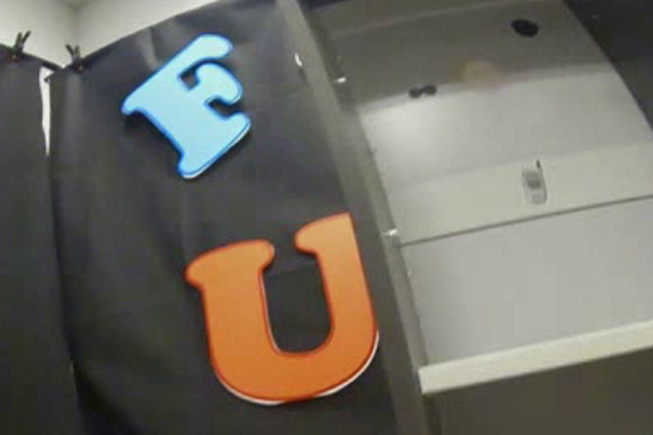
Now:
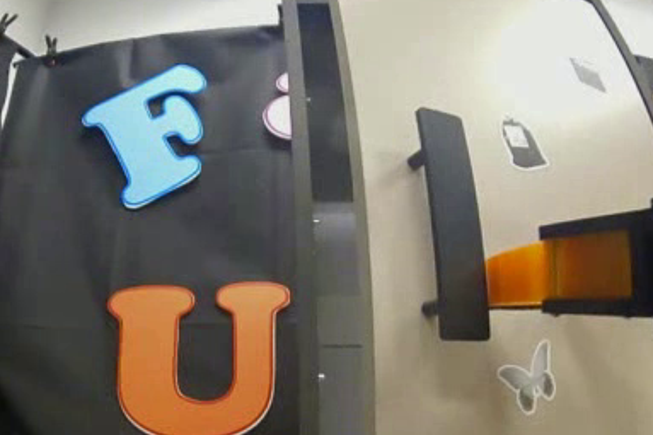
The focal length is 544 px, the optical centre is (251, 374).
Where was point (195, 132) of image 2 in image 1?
[234, 91]
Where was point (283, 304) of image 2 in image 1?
[361, 230]
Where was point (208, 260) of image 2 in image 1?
[280, 208]
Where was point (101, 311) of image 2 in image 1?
[181, 284]
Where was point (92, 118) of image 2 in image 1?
[131, 105]
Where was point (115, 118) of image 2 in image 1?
[153, 99]
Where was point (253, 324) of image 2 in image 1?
[339, 260]
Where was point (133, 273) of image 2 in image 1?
[206, 240]
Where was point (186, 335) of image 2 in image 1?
[272, 287]
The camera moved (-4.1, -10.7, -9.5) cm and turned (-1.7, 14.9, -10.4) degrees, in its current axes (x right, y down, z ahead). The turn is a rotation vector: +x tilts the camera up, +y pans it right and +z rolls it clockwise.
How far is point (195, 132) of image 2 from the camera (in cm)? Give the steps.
Match in image 1: (234, 91)
Lens distortion: too large to triangulate
Estimated depth ~ 92.4 cm
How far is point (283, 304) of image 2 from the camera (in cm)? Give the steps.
Match in image 1: (361, 230)
Lens distortion: too large to triangulate
Estimated depth ~ 84.3 cm
